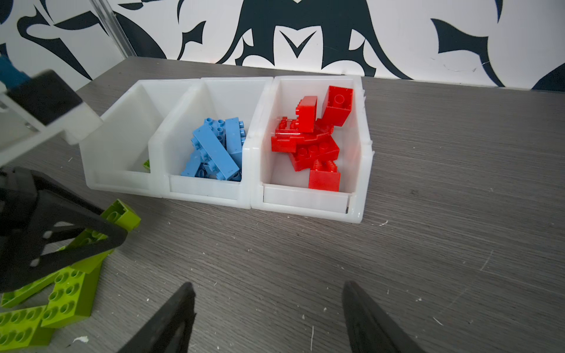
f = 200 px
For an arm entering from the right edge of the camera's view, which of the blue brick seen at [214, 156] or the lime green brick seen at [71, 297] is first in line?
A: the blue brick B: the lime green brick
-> A
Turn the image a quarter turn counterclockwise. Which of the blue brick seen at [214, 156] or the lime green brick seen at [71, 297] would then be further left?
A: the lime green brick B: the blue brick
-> B
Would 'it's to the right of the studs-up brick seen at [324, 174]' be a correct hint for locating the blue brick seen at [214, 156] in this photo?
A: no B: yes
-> A
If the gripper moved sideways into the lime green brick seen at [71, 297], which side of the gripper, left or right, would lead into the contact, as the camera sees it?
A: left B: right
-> A
